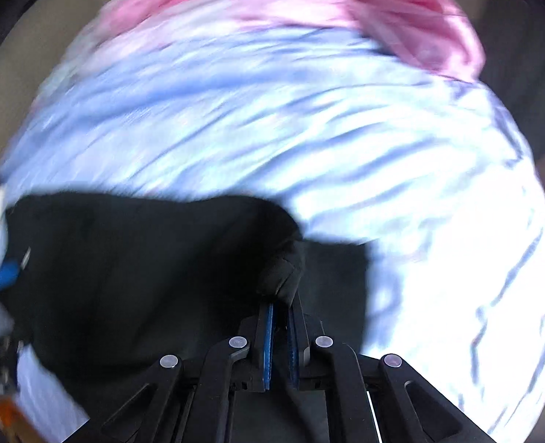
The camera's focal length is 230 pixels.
**Depth to the pants at 128,259, please.**
Around 158mm.

**Find the depth of the spot at 230,158.**
Around 213mm.

**What's the distance to the spot at 339,297 from the camera position?**
Around 157mm.

**the camera and the spot at 111,175 more than 110mm apart?**
Yes.

